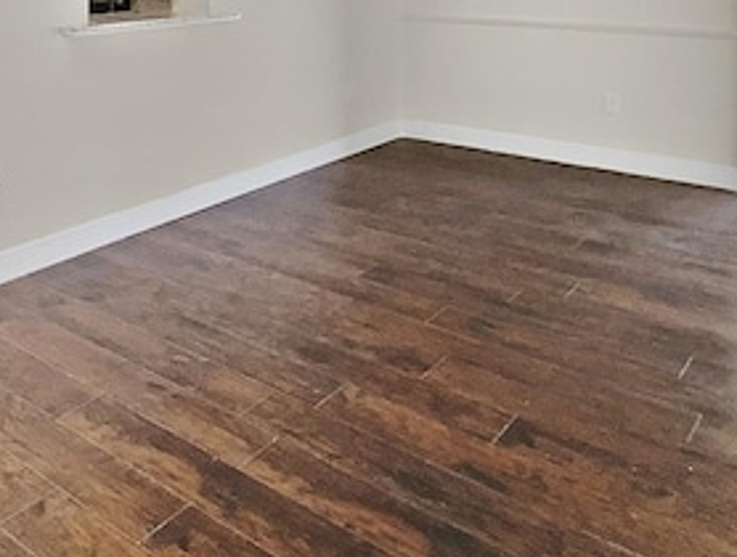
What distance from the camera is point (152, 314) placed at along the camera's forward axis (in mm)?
4052

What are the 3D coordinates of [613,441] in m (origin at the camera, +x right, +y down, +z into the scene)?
(0.75, 0.50, 3.17)

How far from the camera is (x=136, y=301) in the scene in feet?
13.7

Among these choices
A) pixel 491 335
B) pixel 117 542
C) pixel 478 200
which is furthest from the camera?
pixel 478 200

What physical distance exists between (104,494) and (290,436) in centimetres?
64

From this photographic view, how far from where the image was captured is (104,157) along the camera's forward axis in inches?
190

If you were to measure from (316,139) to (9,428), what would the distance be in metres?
3.91

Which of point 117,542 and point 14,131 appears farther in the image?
point 14,131

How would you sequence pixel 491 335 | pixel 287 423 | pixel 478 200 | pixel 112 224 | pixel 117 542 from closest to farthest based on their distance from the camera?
pixel 117 542 < pixel 287 423 < pixel 491 335 < pixel 112 224 < pixel 478 200

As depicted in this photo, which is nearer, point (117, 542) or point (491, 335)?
point (117, 542)

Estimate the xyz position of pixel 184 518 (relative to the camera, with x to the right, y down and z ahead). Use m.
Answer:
(-0.50, 0.65, 2.62)

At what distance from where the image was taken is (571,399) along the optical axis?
11.3 feet

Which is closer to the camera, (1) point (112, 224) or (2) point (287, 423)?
(2) point (287, 423)

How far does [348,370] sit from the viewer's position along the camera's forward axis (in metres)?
3.60

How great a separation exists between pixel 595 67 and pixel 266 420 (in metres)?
4.45

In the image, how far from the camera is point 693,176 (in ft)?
21.5

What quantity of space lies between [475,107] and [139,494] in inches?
204

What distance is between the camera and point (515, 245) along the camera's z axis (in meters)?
5.17

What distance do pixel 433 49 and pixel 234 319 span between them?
3.97 m

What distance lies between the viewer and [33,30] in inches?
167

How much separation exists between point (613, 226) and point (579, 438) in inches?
103

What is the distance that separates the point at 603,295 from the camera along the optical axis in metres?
4.49

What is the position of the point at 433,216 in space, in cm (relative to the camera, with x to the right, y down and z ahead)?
(36, -36, 565)
